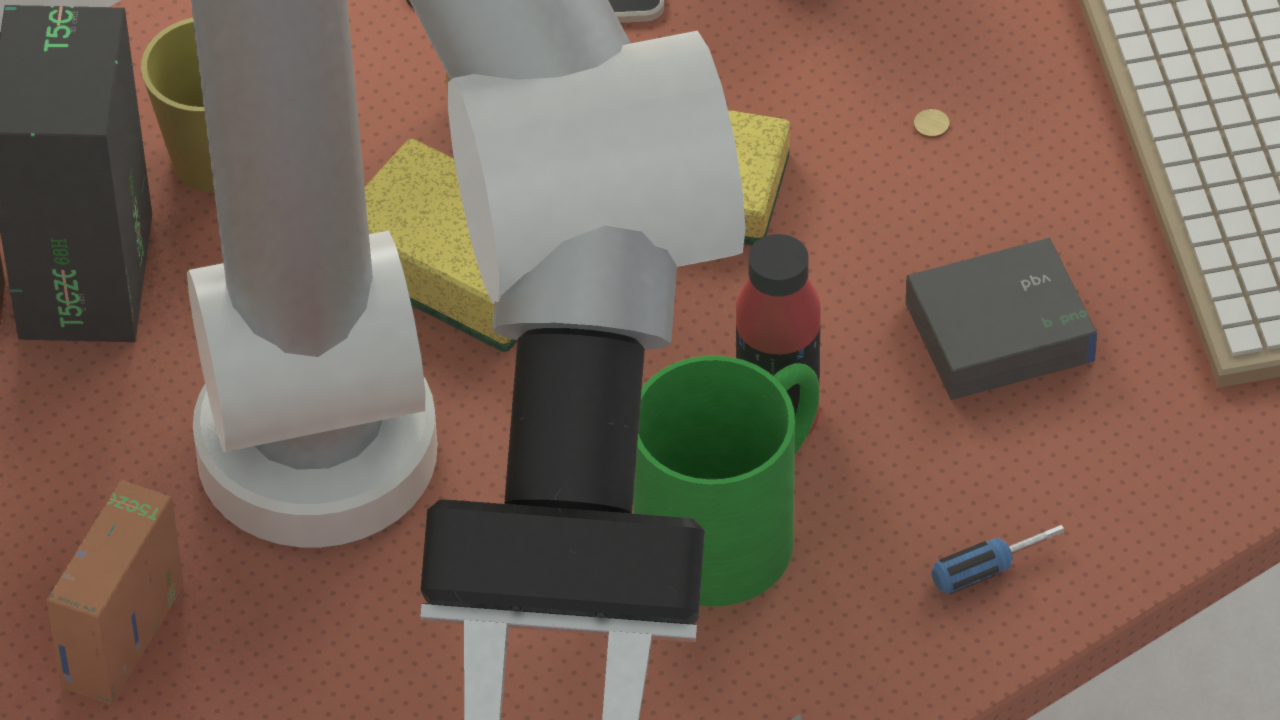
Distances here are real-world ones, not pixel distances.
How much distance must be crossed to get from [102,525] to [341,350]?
146 mm

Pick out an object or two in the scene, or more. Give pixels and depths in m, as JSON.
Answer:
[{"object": "mug", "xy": [726, 464], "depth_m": 2.752}, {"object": "coin", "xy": [931, 123], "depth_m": 2.915}]

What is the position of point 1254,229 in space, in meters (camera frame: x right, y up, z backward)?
(0.324, 0.069, -2.844)

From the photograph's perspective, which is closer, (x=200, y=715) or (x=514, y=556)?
(x=514, y=556)

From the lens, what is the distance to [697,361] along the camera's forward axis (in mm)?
2687

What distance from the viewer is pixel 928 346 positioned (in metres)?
2.81

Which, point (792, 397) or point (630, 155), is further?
point (792, 397)

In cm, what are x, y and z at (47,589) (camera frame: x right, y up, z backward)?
(-30.0, -11.6, -273.0)

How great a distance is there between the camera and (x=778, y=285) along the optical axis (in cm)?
269.0

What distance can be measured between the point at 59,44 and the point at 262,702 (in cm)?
35.2

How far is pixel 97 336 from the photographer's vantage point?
111.29 inches

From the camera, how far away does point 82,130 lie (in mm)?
2705

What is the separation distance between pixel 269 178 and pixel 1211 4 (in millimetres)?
631

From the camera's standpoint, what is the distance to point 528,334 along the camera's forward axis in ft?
7.14

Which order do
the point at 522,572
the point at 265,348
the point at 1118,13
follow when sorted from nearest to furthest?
the point at 522,572 → the point at 265,348 → the point at 1118,13

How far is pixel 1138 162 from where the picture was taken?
113.79 inches

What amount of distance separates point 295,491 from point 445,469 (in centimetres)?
9.1

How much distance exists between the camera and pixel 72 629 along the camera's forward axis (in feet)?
8.67
